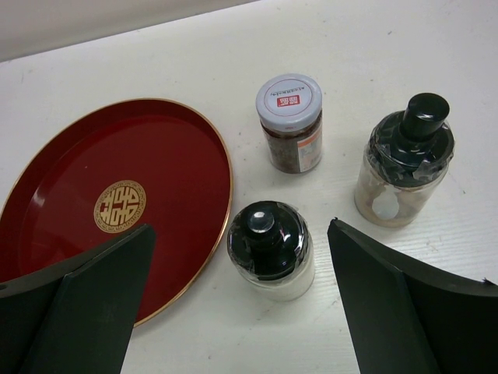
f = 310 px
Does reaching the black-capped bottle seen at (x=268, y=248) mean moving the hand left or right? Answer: right
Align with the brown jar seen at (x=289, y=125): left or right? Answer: right
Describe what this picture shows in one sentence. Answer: A gripper's two dark fingers reach over a white table with a round red tray, a small lidded jar and two clear containers with black tops.
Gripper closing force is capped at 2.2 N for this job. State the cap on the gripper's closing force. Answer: 2.2 N
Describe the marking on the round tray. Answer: It has a round gold emblem with a symmetrical, character-like design.
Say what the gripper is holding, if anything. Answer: Nothing; it appears empty.
